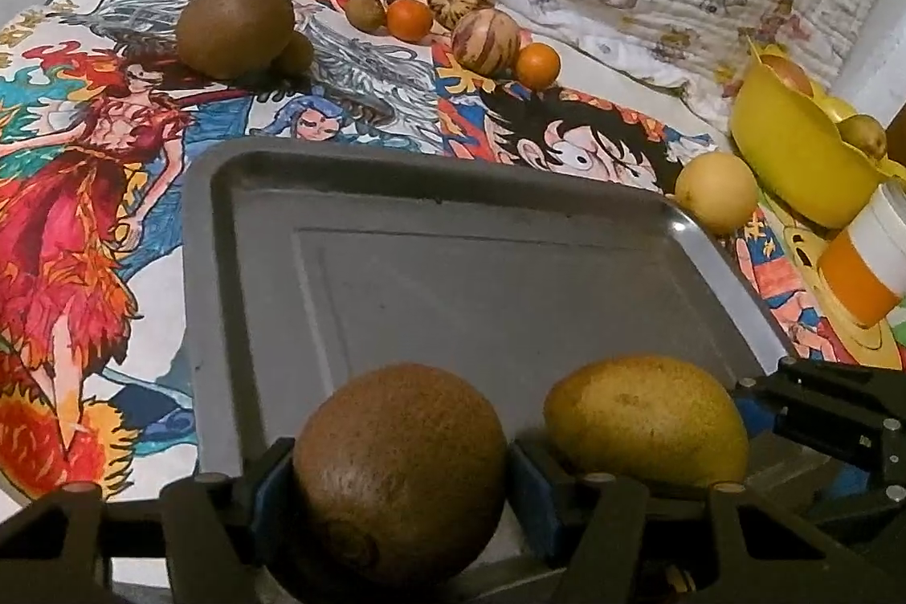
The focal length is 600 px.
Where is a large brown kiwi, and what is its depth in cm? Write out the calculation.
Pixel: (401, 459)
Edge pixels: (307, 510), (505, 443)
Span in pixels = sqrt((505 - 307)**2 + (510 - 443)**2) = 209 px
Real span ~ 4.9 cm
Depth = focal length * real span / span in pixels = 600 * 4.9 / 209 = 14.1 cm
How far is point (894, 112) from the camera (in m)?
0.48
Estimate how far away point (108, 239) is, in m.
0.20
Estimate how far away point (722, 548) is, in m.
0.07
